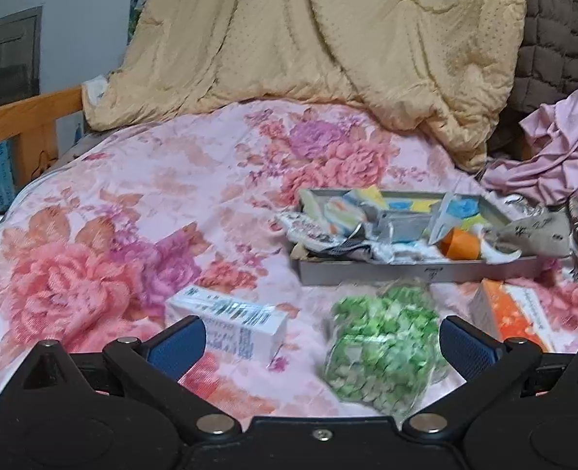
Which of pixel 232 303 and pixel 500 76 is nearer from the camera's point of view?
pixel 232 303

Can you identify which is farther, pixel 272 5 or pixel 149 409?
pixel 272 5

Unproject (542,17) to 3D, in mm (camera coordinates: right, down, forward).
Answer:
(644, -572, 644)

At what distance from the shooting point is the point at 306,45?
2.976 feet

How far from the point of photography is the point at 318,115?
83.2 cm

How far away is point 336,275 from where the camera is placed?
0.436 m

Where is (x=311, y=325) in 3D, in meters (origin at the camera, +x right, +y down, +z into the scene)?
(0.023, 0.095, 0.375)

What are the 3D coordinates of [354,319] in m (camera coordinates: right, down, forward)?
(0.060, 0.080, 0.332)

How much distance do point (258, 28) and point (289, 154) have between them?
1.413ft

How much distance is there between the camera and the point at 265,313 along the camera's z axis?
345mm

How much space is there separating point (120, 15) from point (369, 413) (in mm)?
1521

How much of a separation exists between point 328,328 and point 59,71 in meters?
1.567

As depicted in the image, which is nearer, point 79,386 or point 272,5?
point 79,386

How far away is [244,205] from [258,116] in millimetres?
306

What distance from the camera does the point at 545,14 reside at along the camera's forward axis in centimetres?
63.8

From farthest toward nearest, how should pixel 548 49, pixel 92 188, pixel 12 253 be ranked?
pixel 548 49 > pixel 92 188 > pixel 12 253

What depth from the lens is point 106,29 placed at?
3.786ft

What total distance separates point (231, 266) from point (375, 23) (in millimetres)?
902

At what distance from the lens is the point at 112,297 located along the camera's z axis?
1.011 feet

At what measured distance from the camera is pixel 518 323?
1.054ft

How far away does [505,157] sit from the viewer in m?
0.865

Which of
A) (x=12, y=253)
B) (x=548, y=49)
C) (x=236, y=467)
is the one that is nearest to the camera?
(x=236, y=467)

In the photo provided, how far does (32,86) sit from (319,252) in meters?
1.616
